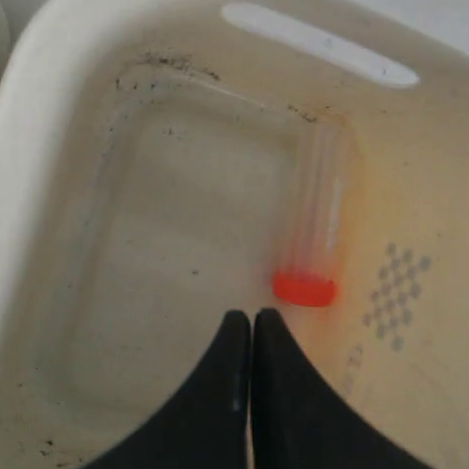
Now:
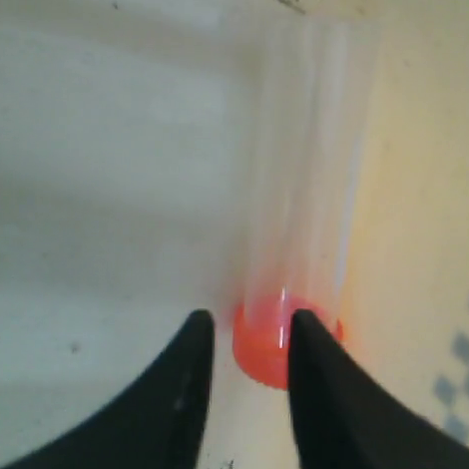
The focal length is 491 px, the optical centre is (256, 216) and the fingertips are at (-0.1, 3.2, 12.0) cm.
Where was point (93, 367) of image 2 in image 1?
[202, 286]
